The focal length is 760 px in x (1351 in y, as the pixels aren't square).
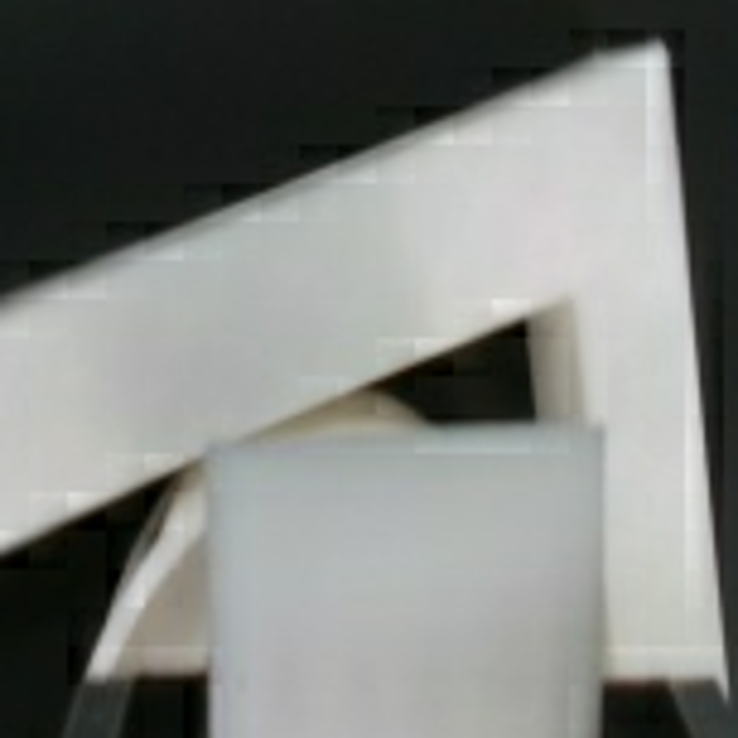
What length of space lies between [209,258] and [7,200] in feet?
0.17

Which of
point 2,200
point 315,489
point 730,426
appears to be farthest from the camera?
point 730,426

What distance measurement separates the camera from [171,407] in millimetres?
123

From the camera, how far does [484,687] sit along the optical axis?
0.253 ft

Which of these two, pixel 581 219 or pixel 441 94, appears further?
pixel 441 94

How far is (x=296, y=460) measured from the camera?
0.243 feet

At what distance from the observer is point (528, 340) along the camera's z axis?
0.527ft

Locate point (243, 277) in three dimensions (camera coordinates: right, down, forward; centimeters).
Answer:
(-2.0, -0.8, 12.2)

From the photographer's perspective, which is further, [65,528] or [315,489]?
[65,528]

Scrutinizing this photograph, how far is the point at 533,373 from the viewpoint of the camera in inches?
6.29

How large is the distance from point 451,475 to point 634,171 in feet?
0.23

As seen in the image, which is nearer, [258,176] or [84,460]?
[84,460]

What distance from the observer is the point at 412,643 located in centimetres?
7.6

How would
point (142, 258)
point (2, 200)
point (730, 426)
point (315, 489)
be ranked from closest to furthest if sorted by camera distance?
1. point (315, 489)
2. point (142, 258)
3. point (2, 200)
4. point (730, 426)

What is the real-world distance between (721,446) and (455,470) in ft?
0.38

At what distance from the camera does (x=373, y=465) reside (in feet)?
0.24

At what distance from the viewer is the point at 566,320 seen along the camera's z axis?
13.5 cm

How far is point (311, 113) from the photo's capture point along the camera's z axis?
0.495 feet

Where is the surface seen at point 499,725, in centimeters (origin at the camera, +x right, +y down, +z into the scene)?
(1.3, 2.0, 7.7)

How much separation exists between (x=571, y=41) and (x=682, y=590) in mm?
64

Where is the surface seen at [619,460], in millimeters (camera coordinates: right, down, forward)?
(43, 9, 134)

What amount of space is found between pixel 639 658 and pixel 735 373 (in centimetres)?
5.1
